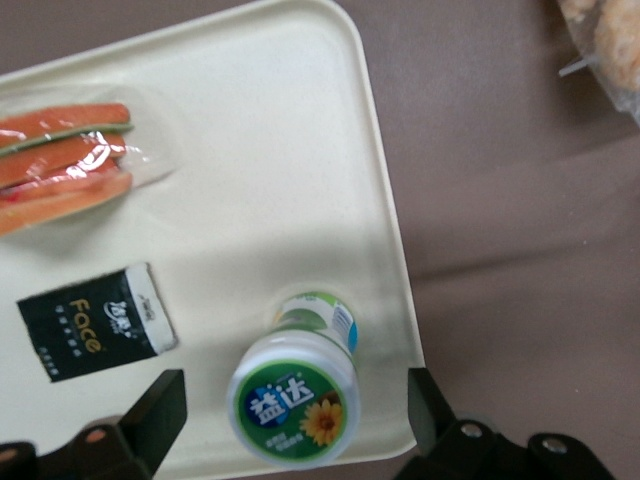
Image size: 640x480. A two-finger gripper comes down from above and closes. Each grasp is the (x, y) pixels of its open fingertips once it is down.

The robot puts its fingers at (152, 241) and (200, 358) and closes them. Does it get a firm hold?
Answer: No

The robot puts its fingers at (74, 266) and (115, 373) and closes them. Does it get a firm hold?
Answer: Yes

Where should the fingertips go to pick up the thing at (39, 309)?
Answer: [[85, 259], [128, 373]]

